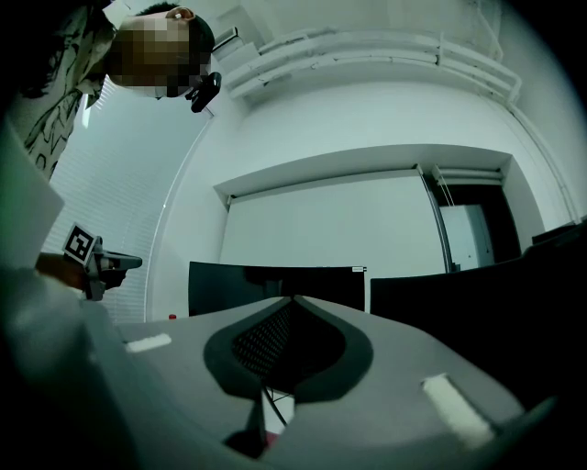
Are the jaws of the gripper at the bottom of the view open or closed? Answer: The dark tips appear to meet in the middle, so it looks closed.
From the camera's point of view, how much farther is the spot at pixel (249, 113) than the spot at pixel (171, 293)? In meters, please. Answer: The distance from the camera to the spot at pixel (249, 113) exceeds that to the spot at pixel (171, 293) by 0.65 meters.
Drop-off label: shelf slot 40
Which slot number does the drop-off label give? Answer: Slot 40
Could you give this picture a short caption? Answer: Wrist-camera view of an indoor workspace
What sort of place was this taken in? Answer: It's an indoor room with pale walls, a window with blinds and dark screens, like an office or lab.
